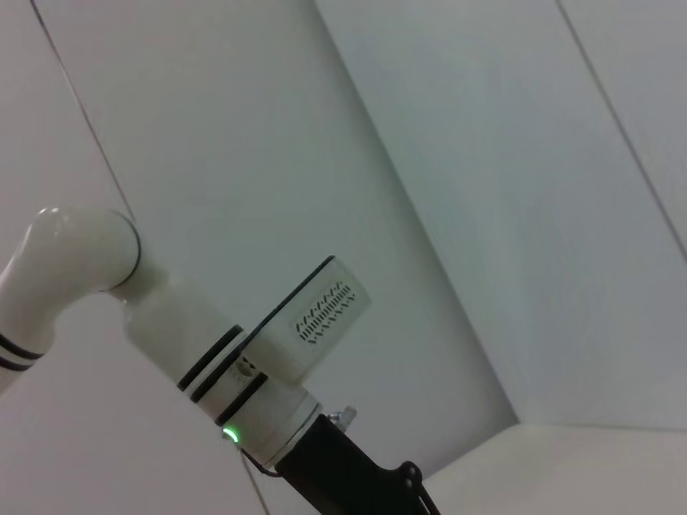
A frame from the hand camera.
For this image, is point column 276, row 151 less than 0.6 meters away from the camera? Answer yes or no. no
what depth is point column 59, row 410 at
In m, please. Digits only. 0.784
